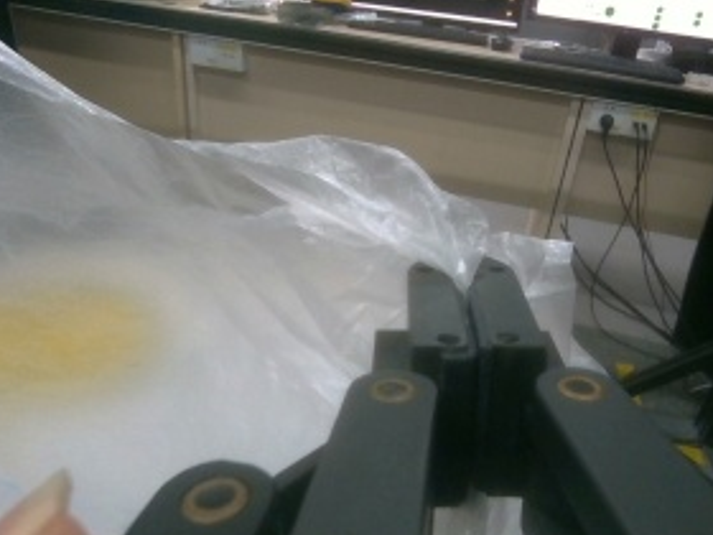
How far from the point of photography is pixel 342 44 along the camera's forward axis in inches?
46.73

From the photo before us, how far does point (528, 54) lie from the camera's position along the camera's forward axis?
148.9 centimetres

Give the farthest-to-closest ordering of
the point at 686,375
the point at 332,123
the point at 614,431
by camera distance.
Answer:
1. the point at 332,123
2. the point at 686,375
3. the point at 614,431

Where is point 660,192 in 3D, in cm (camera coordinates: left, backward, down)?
(-86.1, -148.7, -21.2)

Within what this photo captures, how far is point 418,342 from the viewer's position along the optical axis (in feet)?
0.27

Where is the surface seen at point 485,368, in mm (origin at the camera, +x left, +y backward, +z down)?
(-19, -80, 15)

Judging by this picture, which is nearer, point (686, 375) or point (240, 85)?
point (686, 375)

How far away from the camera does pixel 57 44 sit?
1.82 m

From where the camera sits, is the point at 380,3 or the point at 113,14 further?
the point at 380,3

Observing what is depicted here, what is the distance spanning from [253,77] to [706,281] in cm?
137.3

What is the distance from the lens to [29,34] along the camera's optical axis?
6.010 ft

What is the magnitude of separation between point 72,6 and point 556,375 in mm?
1788

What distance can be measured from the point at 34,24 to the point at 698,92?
1.89 m

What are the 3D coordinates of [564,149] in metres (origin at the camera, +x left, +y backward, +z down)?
(-0.601, -1.547, -0.342)

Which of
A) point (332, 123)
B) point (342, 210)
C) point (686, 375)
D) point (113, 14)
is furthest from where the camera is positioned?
point (332, 123)

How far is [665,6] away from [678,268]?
744 mm

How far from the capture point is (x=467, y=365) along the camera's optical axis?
0.08m

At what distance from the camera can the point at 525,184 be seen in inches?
64.51

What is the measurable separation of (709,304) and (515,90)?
29.63 inches

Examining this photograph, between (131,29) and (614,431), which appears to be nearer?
(614,431)

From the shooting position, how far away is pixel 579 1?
1580 mm

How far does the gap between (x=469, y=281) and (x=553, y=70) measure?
3.563 ft

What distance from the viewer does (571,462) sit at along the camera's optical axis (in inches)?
2.29
